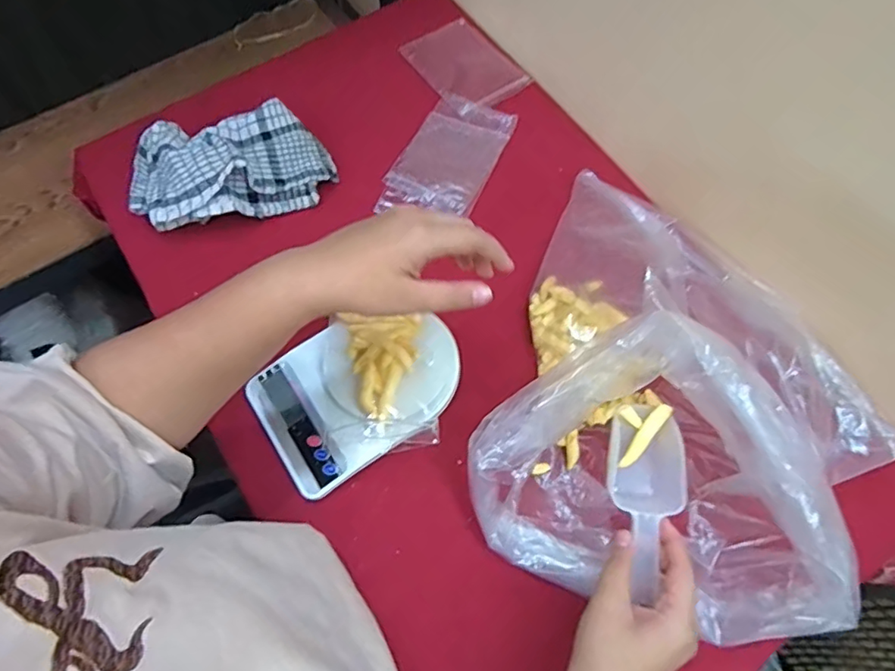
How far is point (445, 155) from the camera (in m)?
0.617
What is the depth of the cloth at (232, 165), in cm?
58.2
